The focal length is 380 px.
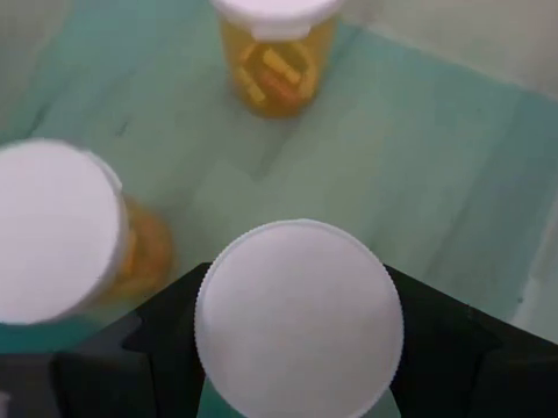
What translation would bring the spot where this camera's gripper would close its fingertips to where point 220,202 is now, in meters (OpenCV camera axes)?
(-0.028, -0.023, 0.053)

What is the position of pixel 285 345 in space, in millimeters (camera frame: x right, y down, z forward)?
(1, 26, 70)

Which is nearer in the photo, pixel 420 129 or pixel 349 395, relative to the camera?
pixel 349 395

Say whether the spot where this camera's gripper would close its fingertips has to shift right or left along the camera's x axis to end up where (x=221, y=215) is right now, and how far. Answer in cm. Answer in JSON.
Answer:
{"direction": "left", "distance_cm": 2.7}

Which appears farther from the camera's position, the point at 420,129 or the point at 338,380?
the point at 420,129

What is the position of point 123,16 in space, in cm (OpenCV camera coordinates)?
(-7.7, -9.5, 18.1)

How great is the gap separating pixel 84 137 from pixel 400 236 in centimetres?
14.7

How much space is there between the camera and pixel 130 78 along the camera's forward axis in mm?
174

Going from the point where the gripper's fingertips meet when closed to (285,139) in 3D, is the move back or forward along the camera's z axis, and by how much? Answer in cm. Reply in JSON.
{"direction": "forward", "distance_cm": 5.9}

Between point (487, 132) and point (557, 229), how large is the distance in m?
0.049

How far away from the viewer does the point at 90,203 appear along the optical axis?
0.093 m

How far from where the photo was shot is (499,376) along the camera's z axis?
0.055 metres

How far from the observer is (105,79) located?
0.173 meters

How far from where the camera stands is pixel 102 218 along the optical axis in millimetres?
92

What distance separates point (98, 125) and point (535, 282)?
20.0 centimetres

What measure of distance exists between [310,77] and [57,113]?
0.118 metres

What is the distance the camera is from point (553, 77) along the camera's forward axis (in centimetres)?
17.8

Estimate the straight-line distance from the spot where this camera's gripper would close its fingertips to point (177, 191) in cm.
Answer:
7.6

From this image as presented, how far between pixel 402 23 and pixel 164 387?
0.186m

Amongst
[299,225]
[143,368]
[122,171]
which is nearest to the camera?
[143,368]

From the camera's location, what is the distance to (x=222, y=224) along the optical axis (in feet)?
0.526

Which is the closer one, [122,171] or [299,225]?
[299,225]

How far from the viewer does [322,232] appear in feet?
0.251

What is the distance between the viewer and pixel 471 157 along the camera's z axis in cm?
16.9

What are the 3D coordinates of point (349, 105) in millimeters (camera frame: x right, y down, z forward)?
(31, -47, 173)

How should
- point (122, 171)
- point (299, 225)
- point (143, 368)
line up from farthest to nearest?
1. point (122, 171)
2. point (299, 225)
3. point (143, 368)

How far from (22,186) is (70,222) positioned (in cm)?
1.6
